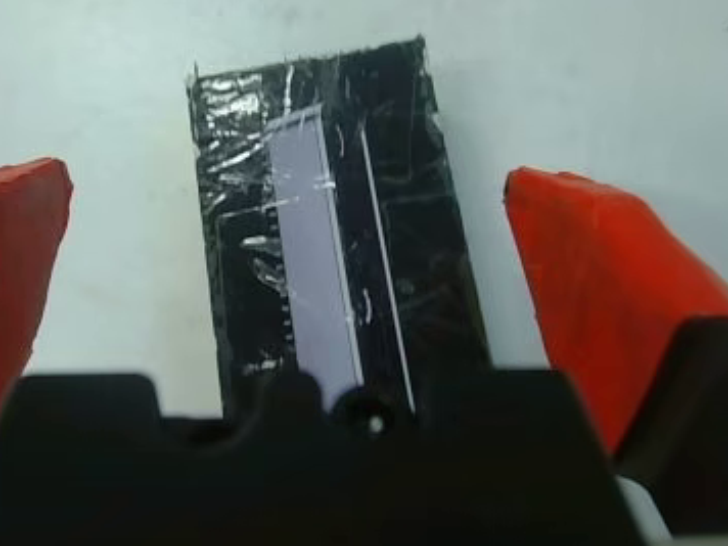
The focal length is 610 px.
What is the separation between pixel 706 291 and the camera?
0.08 m

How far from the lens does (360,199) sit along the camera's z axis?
135 mm

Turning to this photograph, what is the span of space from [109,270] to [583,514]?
134 mm

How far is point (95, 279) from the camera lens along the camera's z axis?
0.505 ft

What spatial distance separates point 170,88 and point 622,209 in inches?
4.68

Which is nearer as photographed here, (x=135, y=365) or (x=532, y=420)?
(x=532, y=420)

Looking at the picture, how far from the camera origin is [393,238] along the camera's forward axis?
134 millimetres

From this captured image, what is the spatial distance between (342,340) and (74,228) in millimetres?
80

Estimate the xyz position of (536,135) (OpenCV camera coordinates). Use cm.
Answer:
(4.3, -3.5, 16.0)

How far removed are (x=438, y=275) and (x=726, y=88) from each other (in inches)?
3.63

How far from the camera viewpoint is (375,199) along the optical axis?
135 millimetres

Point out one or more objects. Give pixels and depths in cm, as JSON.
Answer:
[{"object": "lid", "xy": [324, 203], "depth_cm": 13.5}]

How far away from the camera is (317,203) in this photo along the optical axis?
135 millimetres

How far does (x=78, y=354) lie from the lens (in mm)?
151

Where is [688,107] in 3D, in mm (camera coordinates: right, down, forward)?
(80, -41, 161)

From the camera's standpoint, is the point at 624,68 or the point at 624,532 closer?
the point at 624,532

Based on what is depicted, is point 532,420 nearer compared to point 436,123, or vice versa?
point 532,420

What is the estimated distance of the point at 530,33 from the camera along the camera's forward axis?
0.16m
